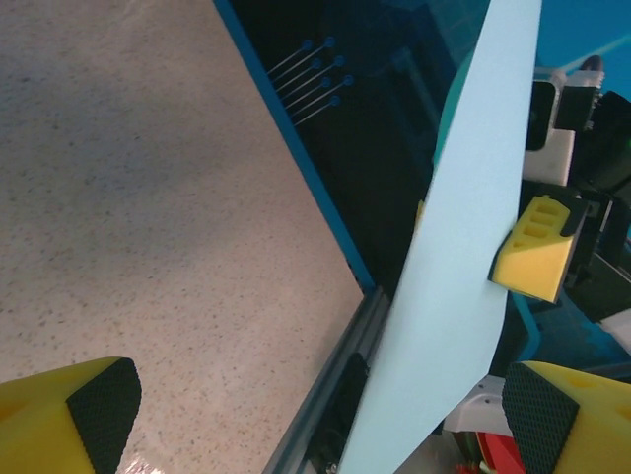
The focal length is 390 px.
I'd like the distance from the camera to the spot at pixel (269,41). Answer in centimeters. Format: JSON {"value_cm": 72.4}
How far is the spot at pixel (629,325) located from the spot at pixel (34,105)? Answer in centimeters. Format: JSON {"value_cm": 53.2}
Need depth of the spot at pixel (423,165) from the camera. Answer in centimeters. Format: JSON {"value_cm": 69.7}
